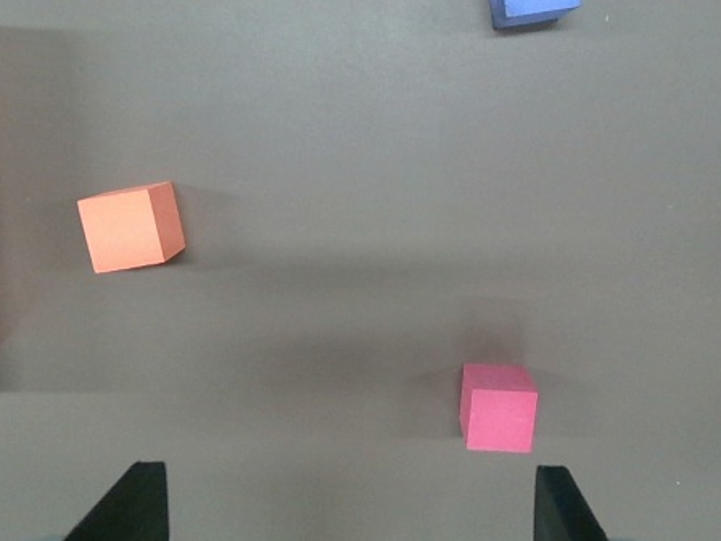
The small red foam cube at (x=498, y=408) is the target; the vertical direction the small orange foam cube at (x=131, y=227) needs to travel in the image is down.
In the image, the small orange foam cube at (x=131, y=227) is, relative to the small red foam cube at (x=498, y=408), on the left.
